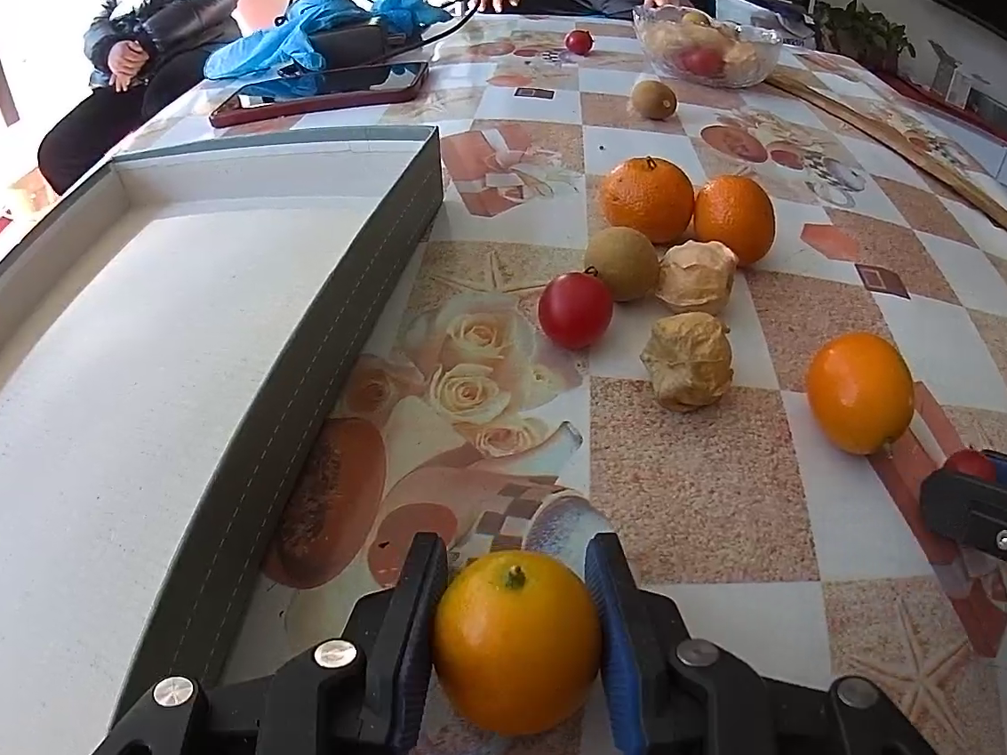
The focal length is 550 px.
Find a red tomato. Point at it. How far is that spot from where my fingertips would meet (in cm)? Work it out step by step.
Where the fingertips would meet: pixel (513, 557), depth: about 13.1 cm
Red tomato: pixel (573, 310), depth: about 16.1 cm
Forward = object depth - fingertip depth = 16.1 - 13.1 = 3.0 cm
Right of the fingertips: about 1.8 cm
Down from the fingertips: about -6.6 cm
Straight-line distance = sqrt(forward^2 + right^2 + down^2) = sqrt(3.0^2 + 1.8^2 + (-6.6)^2) = 7.5 cm
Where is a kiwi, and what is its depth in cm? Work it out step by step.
Position in the image: (623, 258)
Edge pixels: (597, 233), (652, 291)
Size in the image = sqrt((652 - 597)^2 + (291 - 233)^2) = 80 px
Real size: about 2.7 cm
Depth = focal length * real size / size in the image = 550 * 2.7 / 80 = 18.6 cm
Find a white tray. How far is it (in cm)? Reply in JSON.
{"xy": [50, 531], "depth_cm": 12.4}
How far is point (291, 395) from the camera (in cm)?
12.8
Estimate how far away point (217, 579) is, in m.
0.104
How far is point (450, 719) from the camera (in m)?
0.105
